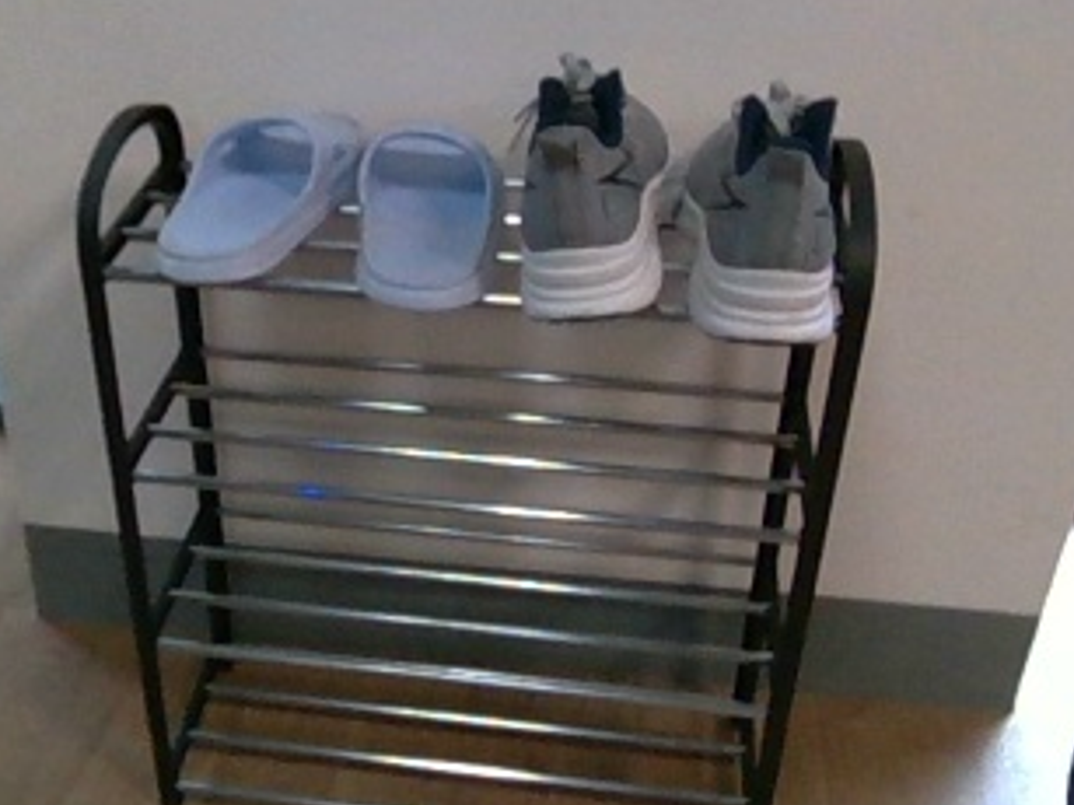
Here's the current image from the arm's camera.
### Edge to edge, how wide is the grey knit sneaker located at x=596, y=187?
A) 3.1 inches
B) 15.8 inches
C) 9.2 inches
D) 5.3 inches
A

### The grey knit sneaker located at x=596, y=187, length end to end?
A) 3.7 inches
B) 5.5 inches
B

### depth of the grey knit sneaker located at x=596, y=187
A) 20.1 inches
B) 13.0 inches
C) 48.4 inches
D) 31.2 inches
D

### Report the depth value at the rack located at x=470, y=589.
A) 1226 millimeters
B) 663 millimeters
A

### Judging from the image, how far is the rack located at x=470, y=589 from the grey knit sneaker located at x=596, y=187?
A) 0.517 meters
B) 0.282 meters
A

